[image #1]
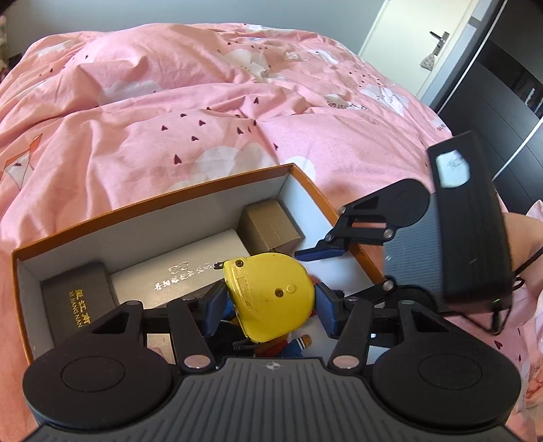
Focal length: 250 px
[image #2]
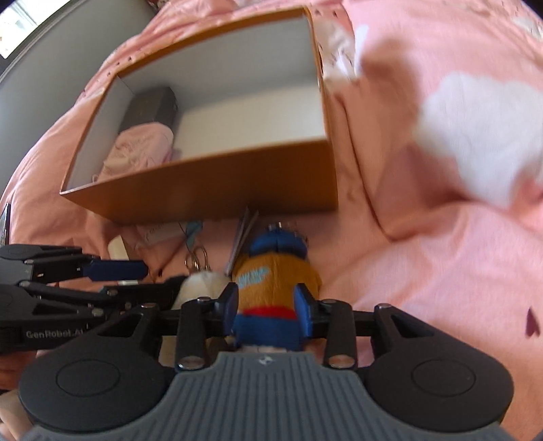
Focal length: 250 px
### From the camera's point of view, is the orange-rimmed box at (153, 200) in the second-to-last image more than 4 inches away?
Yes.

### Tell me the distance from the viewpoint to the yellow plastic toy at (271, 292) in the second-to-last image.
About 5.2 inches from the camera.

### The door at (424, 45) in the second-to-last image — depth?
That's 49.3 inches.

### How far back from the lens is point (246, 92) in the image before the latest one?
Point (246, 92) in the image before the latest one sits about 15.9 inches away.

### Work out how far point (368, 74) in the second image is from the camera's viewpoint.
Depth: 9.2 inches.

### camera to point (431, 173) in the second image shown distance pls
Maybe 6.3 inches.

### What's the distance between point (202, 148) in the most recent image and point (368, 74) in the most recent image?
Straight line: 8.8 inches.

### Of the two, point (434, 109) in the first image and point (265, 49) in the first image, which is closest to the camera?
Going with point (265, 49) in the first image.

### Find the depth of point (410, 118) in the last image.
The camera is 6.8 inches from point (410, 118) in the last image.

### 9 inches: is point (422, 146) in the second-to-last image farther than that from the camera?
Yes.

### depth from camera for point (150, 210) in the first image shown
The camera is 7.1 inches from point (150, 210) in the first image shown.

